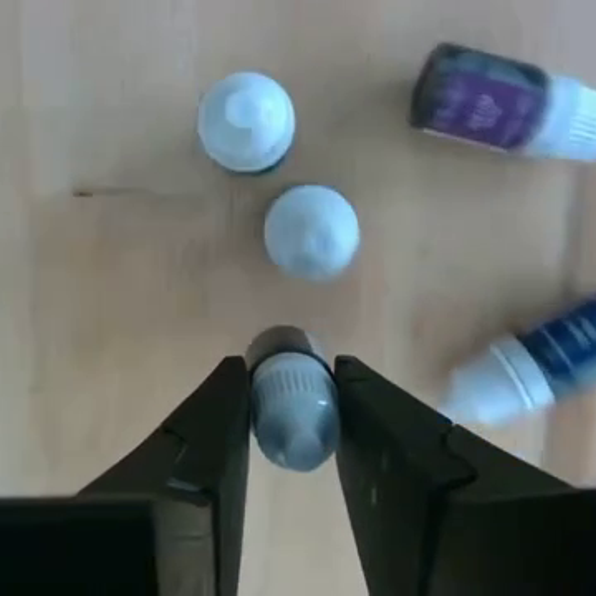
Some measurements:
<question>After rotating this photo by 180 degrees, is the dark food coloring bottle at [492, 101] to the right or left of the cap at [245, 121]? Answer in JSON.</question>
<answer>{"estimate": "left"}</answer>
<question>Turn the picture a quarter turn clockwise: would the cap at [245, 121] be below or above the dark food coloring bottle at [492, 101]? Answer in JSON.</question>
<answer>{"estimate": "above"}</answer>
